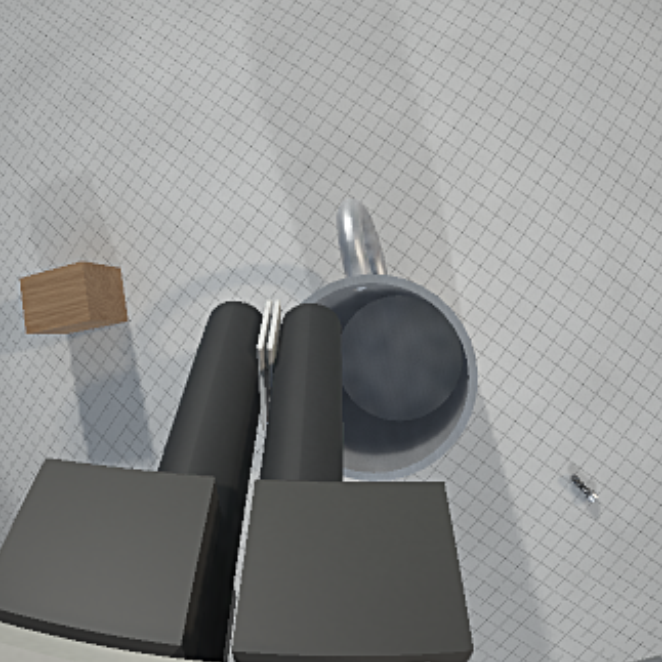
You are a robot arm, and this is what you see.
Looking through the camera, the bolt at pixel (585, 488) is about 27 centimetres away.
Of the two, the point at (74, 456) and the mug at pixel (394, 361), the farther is the point at (74, 456).
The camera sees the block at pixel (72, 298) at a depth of 29 centimetres.
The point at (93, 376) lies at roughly 33 centimetres from the camera.
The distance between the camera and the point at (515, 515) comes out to 29 centimetres.
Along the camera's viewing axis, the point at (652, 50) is 26 centimetres out.
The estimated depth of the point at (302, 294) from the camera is 31 centimetres.
